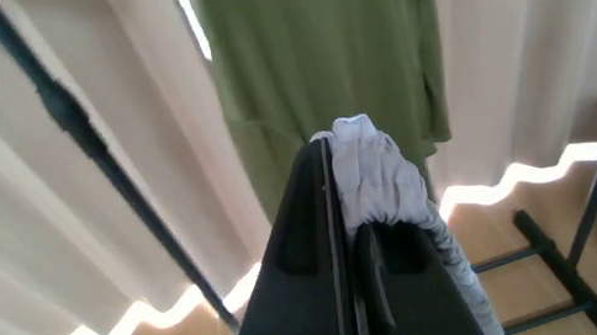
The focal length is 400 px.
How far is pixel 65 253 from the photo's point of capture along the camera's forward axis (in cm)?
84.9

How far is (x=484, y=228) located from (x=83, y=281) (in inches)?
39.09

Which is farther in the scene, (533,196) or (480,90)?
(533,196)

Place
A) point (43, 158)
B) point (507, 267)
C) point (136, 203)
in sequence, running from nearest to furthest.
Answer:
point (136, 203)
point (43, 158)
point (507, 267)

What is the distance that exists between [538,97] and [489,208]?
34.9 centimetres

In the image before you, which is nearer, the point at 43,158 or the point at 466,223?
the point at 43,158

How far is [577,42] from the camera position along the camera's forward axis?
0.764 metres

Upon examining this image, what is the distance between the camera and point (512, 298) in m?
0.909

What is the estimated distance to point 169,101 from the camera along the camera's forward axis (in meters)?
0.698

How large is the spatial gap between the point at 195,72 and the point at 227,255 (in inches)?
18.94

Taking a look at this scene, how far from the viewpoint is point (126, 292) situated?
961 mm

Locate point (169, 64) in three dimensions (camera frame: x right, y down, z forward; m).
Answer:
(-0.207, -0.167, 0.652)

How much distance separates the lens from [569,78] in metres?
0.816

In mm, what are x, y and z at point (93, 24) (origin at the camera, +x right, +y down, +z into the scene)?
(-286, -201, 565)

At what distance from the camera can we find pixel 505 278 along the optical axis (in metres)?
0.944

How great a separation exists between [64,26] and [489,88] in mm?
741

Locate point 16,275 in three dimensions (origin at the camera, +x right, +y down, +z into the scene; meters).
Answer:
(-0.591, 0.227, 0.848)

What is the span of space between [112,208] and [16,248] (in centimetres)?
20.7

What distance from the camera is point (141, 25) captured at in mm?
596

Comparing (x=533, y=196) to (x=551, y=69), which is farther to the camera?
(x=533, y=196)

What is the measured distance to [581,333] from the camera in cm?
83.2

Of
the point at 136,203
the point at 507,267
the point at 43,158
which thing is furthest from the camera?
the point at 507,267

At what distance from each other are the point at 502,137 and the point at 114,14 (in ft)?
2.625
